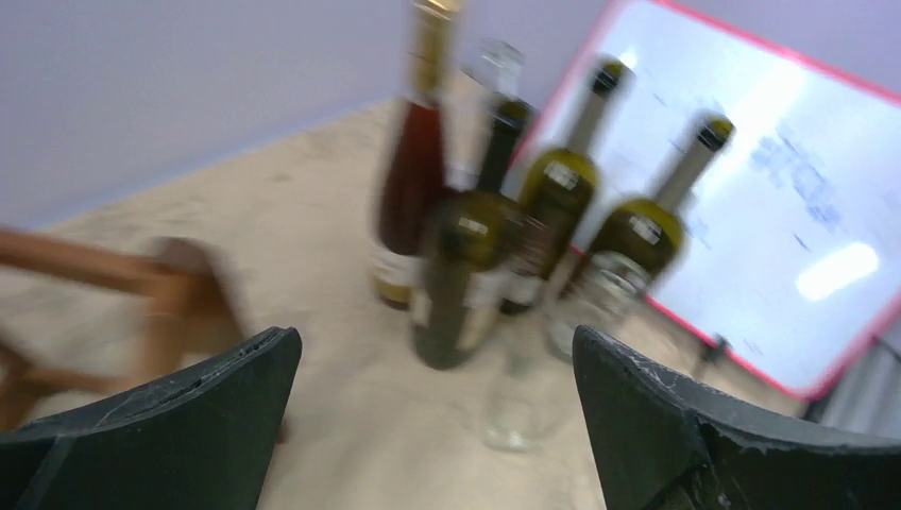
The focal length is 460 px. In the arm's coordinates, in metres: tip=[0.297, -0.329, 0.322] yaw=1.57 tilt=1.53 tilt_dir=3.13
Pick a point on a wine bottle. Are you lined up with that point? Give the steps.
Wine bottle: at (561, 177)
Going straight down, the gripper lands: below the image
Error right in the image: about 0.111 m
Error up in the image: about 0.219 m
Image right, in the arm's axes = (cos(yaw), sin(yaw)) = (cos(1.57), sin(1.57)) = (0.001, 1.000)
Image up, in the arm's axes = (-sin(yaw), cos(yaw)) = (-1.000, 0.001)
Move = error right * image right + error up * image up = 0.111 * (0.001, 1.000) + 0.219 * (-1.000, 0.001) = (-0.219, 0.111) m
New position = tip + move = (0.297, -0.329) + (-0.219, 0.111) = (0.078, -0.218) m
Length of the move = sqrt((-0.219)^2 + 0.111^2) = 0.246 m
Lined up (within 0.02 m)? 0.246 >= 0.02, so no
